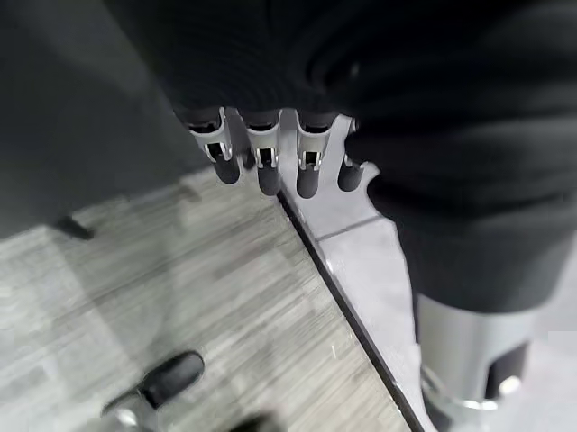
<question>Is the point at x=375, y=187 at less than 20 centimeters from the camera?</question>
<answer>Yep</answer>
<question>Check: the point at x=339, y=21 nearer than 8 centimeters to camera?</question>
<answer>Yep</answer>
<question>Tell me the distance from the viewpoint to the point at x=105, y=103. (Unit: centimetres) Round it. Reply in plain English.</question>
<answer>The range from the camera to the point at x=105, y=103 is 18 centimeters.</answer>
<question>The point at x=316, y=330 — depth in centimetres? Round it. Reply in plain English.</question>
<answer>Along the camera's viewing axis, the point at x=316, y=330 is 76 centimeters out.</answer>
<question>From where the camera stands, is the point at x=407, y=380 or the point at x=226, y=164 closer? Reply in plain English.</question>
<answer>Measured from the camera, the closer of the point at x=407, y=380 and the point at x=226, y=164 is the point at x=226, y=164.</answer>
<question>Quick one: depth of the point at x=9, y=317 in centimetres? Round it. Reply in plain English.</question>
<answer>The point at x=9, y=317 is at a depth of 50 centimeters.</answer>
